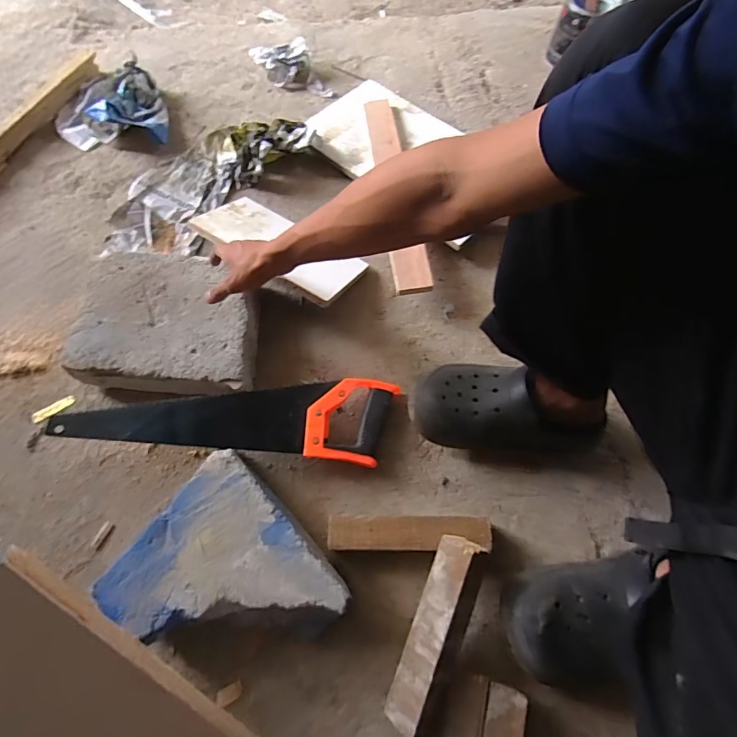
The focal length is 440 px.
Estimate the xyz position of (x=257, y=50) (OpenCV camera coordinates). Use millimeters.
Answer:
(-239, -684, 876)

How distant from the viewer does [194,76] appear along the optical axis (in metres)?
0.908

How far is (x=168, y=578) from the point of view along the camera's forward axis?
0.500 m

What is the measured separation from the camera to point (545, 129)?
0.882 feet

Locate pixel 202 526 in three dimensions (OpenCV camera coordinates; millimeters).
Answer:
(-191, 178, 522)

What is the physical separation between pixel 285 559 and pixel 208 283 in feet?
1.283

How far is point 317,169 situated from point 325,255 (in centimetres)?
42.9

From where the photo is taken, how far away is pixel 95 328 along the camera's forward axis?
60.5 centimetres

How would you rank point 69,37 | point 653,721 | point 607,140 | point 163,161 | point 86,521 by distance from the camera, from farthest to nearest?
point 69,37, point 163,161, point 86,521, point 653,721, point 607,140

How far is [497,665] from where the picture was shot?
1.765 ft

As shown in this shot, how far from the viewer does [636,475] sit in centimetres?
63.9

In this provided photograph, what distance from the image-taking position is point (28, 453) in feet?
2.008

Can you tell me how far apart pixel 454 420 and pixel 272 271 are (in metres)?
0.299

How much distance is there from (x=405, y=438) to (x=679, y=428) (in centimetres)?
32.3

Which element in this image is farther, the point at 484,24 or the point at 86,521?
the point at 484,24

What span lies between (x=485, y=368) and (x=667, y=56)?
1.437 ft

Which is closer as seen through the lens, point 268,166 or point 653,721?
point 653,721

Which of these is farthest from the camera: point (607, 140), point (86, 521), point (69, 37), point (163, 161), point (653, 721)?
point (69, 37)

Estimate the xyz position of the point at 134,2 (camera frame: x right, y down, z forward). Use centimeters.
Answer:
(-60.9, -95.4, 104.5)

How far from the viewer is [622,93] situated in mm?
230

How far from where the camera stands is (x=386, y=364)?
68.4 cm

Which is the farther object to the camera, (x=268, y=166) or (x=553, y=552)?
(x=268, y=166)

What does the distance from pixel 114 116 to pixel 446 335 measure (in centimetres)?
72.5
